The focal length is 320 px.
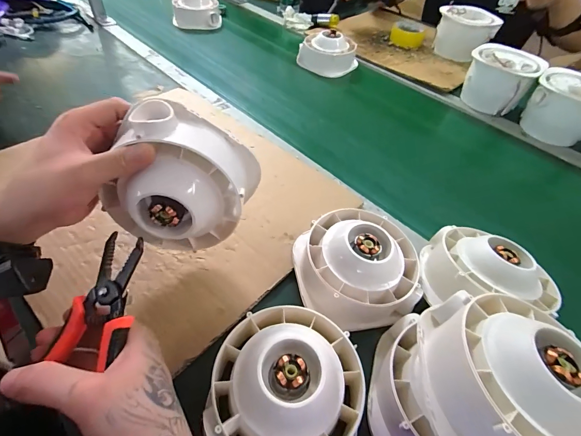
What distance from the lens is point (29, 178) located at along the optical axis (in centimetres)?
25.3

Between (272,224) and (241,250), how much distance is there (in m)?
0.059

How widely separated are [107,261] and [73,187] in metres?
0.066

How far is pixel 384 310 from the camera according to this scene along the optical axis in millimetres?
360

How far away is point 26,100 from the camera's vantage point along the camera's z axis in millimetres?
620

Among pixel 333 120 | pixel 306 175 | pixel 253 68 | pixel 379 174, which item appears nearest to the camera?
pixel 306 175

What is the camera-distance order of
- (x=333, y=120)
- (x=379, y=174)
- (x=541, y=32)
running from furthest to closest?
(x=541, y=32)
(x=333, y=120)
(x=379, y=174)

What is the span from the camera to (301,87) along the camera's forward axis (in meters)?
0.742

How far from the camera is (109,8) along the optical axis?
96.6 centimetres

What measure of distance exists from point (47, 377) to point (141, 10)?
114.1 cm

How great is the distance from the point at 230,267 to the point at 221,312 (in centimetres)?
5.7

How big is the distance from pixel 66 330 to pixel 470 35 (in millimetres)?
1056

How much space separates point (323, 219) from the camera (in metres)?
0.388

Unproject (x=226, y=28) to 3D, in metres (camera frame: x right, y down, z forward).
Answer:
(-0.186, -0.552, 0.928)

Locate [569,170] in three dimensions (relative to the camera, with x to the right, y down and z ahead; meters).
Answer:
(0.529, -0.090, 0.604)

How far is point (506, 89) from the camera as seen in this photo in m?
0.663

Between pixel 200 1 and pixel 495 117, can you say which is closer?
pixel 495 117

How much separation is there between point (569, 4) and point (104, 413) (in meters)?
1.191

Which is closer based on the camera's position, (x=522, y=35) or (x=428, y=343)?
(x=428, y=343)

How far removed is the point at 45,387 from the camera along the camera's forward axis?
183 millimetres

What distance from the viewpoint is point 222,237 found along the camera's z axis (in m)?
0.331

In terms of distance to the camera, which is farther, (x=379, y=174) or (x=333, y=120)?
(x=333, y=120)

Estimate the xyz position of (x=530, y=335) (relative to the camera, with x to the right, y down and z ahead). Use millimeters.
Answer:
(175, 86, 231)
